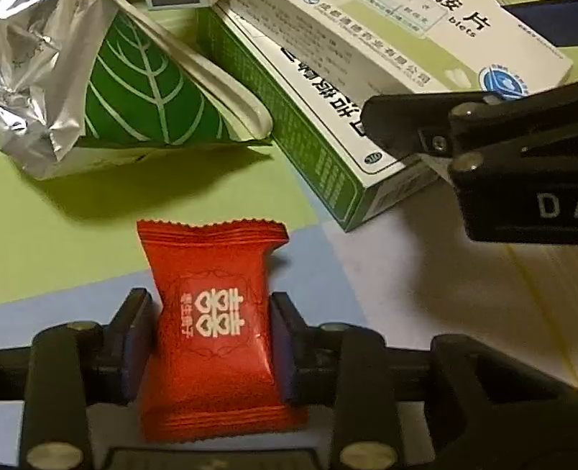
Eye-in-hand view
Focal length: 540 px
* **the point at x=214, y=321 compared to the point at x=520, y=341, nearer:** point at x=214, y=321
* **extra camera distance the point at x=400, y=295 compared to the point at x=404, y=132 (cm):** 4
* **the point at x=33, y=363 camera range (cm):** 8
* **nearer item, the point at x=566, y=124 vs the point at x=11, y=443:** point at x=566, y=124
